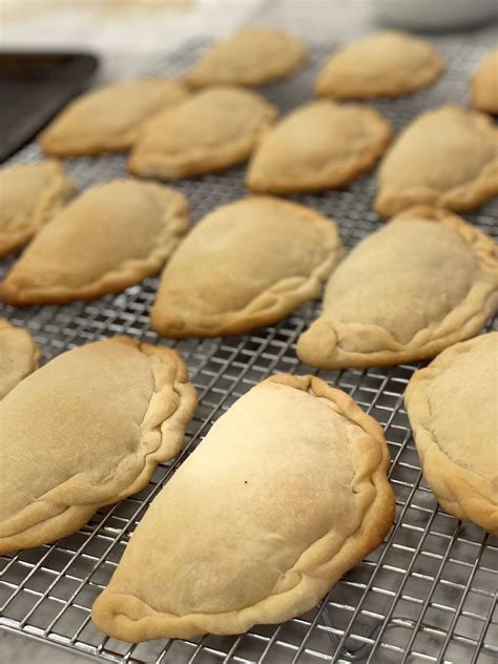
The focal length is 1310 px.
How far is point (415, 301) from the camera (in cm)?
59.3
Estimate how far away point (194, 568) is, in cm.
47.5
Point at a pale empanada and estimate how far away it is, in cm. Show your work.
Pixel: (256, 517)
Opposite edges: (116, 637), (370, 418)
Span in pixels = sqrt((370 - 116)^2 + (637 - 418)^2) = 335 px
Actual span ≈ 12.5 cm
Depth = focal length * actual span / span in pixels = 1310 * 12.5 / 335 = 48.9 cm
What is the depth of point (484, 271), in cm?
61.7
